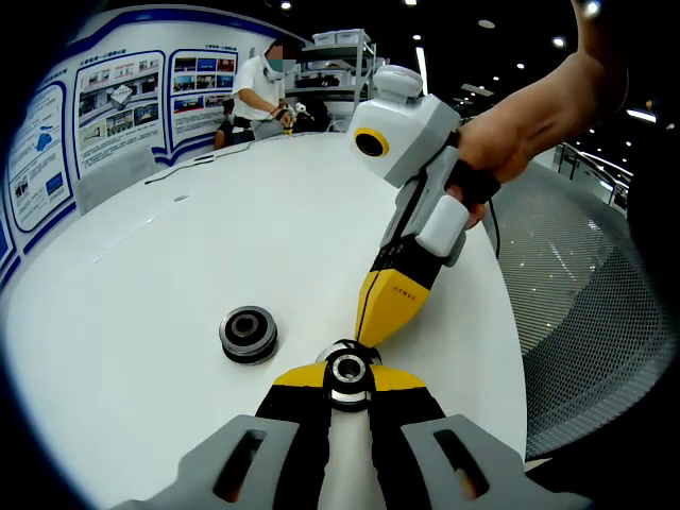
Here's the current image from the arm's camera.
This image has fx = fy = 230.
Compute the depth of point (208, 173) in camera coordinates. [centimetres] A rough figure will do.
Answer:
About 54 centimeters.
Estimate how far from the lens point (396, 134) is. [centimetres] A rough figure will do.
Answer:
About 13 centimeters.
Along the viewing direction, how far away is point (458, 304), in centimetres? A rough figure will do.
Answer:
About 19 centimeters.
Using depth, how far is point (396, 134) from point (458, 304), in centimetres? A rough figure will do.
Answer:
About 16 centimeters.
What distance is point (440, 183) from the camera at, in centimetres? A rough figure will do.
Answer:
About 11 centimeters.
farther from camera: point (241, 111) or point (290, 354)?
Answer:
Point (241, 111).
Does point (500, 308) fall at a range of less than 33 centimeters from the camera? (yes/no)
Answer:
Yes.
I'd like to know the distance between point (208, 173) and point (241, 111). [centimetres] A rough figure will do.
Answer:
About 104 centimeters.
